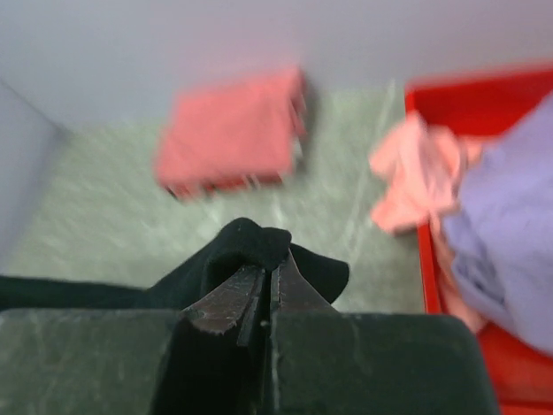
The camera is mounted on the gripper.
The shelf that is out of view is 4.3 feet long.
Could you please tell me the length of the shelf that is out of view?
4.3 feet

which one is more distant the spot at pixel <195, 171> or the spot near <512, 226>
The spot at pixel <195, 171>

Distance of the spot at pixel <22, 180> from camera < 60 cm? Reply YES or NO.
NO

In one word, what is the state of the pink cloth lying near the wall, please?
Folded

Any idea how far the spot at pixel <171, 186> is from the spot near <512, 226>? Round it.
52 cm

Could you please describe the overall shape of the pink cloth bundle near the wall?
Roughly rectangular

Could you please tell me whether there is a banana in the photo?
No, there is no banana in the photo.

